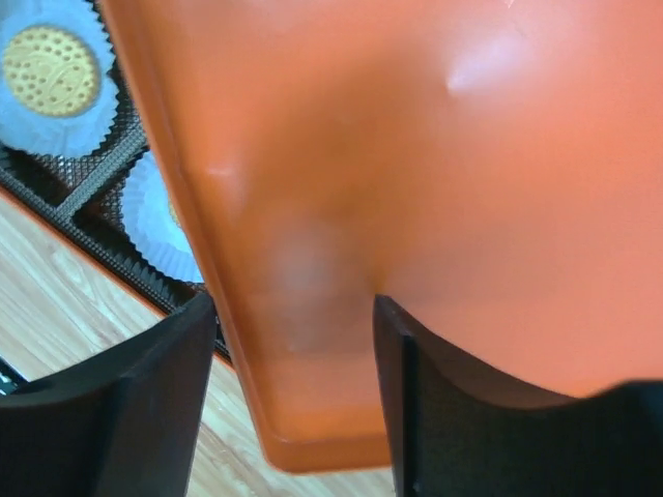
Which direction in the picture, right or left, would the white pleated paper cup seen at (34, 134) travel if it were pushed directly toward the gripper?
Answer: Right
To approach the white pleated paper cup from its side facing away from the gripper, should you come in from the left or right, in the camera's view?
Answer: Left
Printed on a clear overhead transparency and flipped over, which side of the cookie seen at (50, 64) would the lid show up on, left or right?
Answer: Left
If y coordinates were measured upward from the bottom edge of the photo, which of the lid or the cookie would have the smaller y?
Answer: The lid
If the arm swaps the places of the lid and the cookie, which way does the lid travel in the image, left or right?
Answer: Left
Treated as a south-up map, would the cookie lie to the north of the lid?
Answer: No
